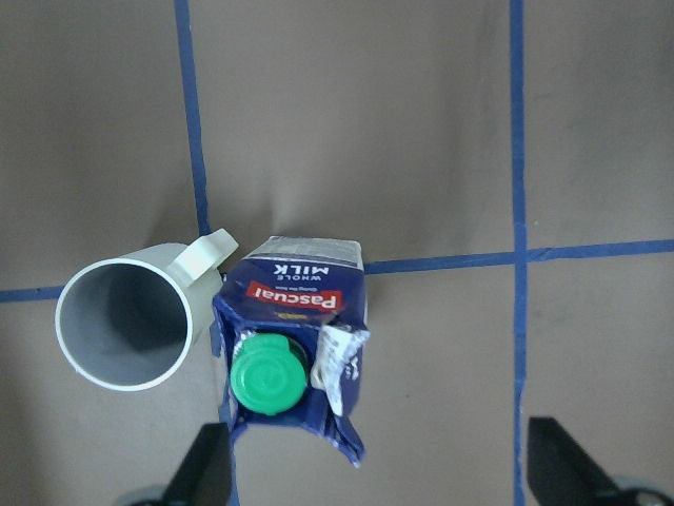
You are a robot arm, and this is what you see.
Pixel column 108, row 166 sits 0.37 m from the camera.
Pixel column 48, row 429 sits 0.40 m from the camera.
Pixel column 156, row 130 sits 0.37 m from the camera.
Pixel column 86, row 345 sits 0.32 m from the camera.
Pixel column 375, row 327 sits 0.39 m from the camera.
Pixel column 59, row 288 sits 0.39 m from the camera.
